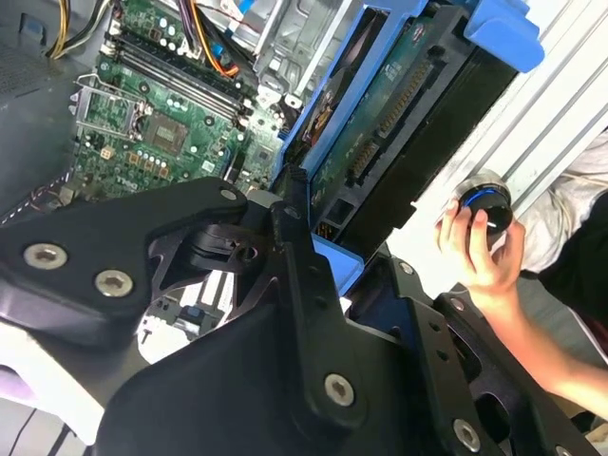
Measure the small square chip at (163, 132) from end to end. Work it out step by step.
Real span ≈ 4.1 cm
Endpoints: (148, 125), (182, 142)
Span in the image = sqrt((182 - 148)^2 + (142 - 125)^2) = 38 px
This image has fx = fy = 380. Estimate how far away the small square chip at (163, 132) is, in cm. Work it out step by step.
Distance from the camera = focal length * real span / span in the image = 380 * 4.1 / 38 = 41.0 cm
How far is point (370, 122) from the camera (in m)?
0.116
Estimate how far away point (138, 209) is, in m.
0.085
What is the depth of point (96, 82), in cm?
39.7
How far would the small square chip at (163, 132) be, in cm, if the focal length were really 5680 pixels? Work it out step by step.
Distance from the camera = focal length * real span / span in the image = 5680 * 4.1 / 38 = 612.8 cm
